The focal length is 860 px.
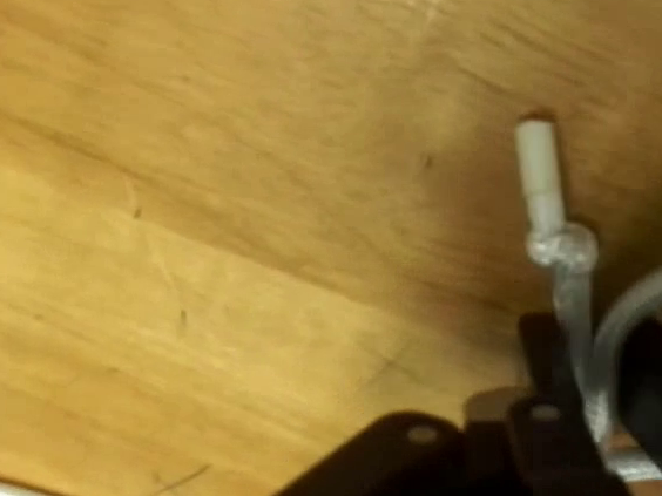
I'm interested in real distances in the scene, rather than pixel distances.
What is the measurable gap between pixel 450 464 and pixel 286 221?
71 mm

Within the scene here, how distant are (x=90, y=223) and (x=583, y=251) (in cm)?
10.0

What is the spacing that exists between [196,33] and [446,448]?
0.090 metres

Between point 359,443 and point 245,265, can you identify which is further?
point 245,265

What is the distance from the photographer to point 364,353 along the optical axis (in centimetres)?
18.1

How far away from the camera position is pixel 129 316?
192 mm

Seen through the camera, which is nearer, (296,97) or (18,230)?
(296,97)

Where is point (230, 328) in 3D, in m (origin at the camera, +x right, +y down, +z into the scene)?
(-0.021, 0.017, 0.187)

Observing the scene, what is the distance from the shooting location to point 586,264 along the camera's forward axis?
0.157m

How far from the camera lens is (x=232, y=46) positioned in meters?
0.160

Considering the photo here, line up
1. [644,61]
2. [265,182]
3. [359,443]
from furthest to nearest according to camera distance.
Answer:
[265,182]
[644,61]
[359,443]

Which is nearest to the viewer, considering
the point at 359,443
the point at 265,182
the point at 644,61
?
the point at 359,443

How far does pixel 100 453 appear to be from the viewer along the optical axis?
8.27 inches

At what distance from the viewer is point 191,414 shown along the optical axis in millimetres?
199

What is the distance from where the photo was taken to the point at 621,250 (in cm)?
15.7

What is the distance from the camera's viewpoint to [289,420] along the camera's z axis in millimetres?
193

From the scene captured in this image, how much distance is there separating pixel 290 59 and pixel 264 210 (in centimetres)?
3.1

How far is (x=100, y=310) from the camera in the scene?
7.59 inches

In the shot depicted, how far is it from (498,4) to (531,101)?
0.059 feet

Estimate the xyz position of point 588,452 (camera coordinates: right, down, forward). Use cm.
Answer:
(3.5, 2.8, 11.3)

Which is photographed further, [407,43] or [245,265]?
[245,265]

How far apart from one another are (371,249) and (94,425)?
8.2cm

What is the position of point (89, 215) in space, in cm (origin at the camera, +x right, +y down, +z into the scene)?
(-4.8, -0.7, 18.3)
